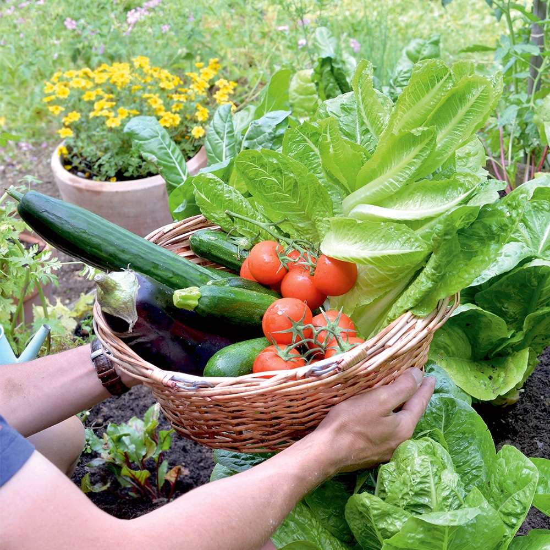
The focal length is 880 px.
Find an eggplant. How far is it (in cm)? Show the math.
Pixel: (159, 323)
Edges: (94, 279), (212, 355)
Size in the image = √((212 − 94)² + (355 − 279)²) = 140 px
True size ≈ 16.1 cm
Depth = focal length × true size ÷ size in the image = 880 × 16.1 ÷ 140 = 101.2 cm
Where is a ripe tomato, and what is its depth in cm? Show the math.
Pixel: (277, 360)
Edges: (254, 361), (303, 358)
Size in the image = √((303 − 254)² + (361 − 358)²) = 49 px
True size ≈ 5.4 cm
Depth = focal length × true size ÷ size in the image = 880 × 5.4 ÷ 49 = 97.0 cm
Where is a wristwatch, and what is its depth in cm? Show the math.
Pixel: (106, 370)
Edges: (92, 342), (120, 395)
Size in the image = √((120 − 92)² + (395 − 342)²) = 60 px
True size ≈ 7.7 cm
Depth = focal length × true size ÷ size in the image = 880 × 7.7 ÷ 60 = 112.9 cm
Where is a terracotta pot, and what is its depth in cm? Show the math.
Pixel: (122, 196)
Edges: (59, 191), (167, 200)
Size in the image = √((167 − 59)² + (200 − 191)²) = 108 px
True size ≈ 23.1 cm
Depth = focal length × true size ÷ size in the image = 880 × 23.1 ÷ 108 = 188.2 cm
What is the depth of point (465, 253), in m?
0.980
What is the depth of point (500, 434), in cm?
131.3
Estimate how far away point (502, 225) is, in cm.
95.9
